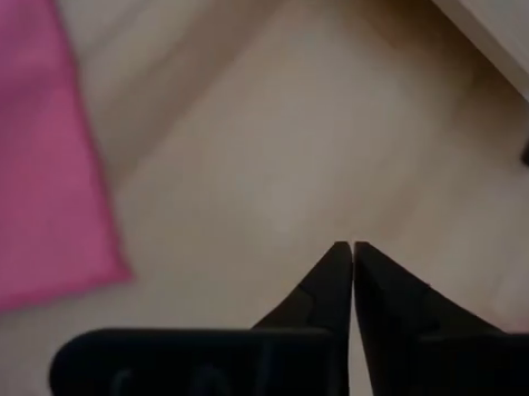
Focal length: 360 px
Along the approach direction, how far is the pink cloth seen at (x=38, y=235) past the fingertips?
4.0 cm

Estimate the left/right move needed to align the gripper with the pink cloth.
Left: 12.9 cm

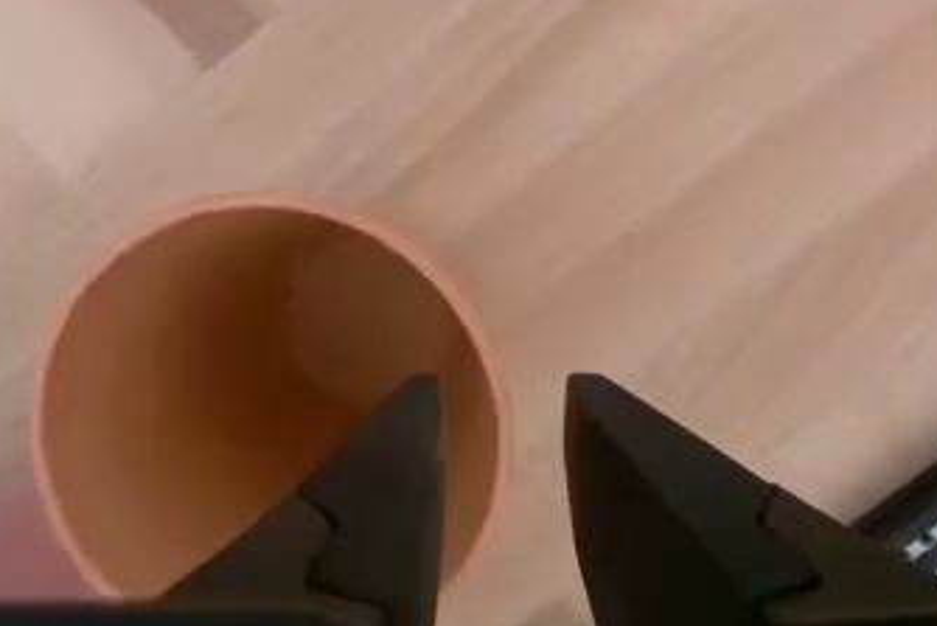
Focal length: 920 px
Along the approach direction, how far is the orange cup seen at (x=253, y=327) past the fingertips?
14.1 cm

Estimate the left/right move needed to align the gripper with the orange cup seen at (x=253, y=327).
Left: 6.1 cm

